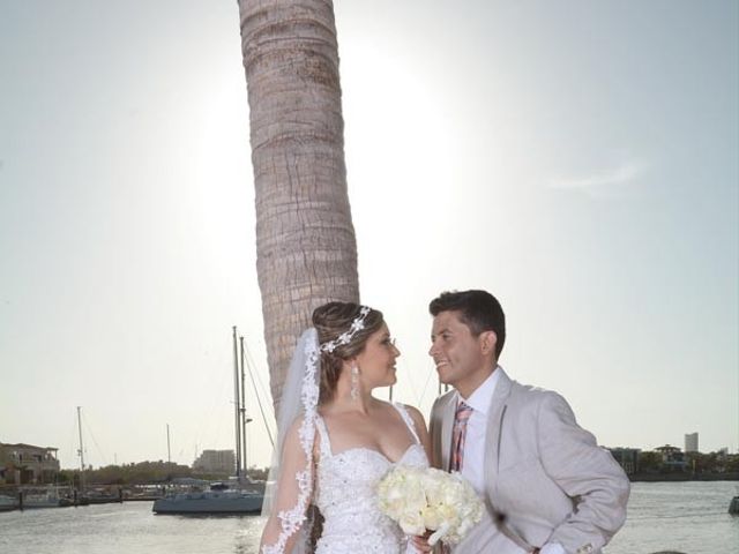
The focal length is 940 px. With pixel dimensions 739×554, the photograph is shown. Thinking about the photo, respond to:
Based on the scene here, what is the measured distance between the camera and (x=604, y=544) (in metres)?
3.66

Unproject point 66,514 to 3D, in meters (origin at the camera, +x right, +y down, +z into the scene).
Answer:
(-24.36, 19.07, 75.19)

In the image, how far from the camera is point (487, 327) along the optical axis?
4070 mm

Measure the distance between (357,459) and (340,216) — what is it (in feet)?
3.64

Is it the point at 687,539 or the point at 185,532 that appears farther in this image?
the point at 185,532

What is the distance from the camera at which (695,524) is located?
54.4 meters

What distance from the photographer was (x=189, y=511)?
2477 inches

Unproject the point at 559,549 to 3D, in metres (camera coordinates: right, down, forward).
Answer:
(0.74, 1.06, 3.62)

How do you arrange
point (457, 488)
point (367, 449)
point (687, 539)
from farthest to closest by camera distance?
1. point (687, 539)
2. point (367, 449)
3. point (457, 488)

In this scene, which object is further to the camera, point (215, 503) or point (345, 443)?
point (215, 503)

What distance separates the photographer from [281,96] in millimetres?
4371

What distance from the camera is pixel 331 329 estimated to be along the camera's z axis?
412 cm

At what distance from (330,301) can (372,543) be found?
107 cm

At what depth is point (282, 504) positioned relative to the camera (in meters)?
3.94

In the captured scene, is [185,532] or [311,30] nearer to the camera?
[311,30]

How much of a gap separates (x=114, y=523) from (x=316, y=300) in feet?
210

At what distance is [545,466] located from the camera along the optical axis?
148 inches

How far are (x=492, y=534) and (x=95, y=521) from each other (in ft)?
224

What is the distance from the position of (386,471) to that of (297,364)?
1.98 ft

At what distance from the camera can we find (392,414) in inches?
174

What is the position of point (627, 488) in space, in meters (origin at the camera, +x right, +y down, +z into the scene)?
(0.99, 0.82, 3.60)

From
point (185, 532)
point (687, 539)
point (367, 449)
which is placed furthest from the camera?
point (185, 532)

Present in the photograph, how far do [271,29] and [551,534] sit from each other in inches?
102
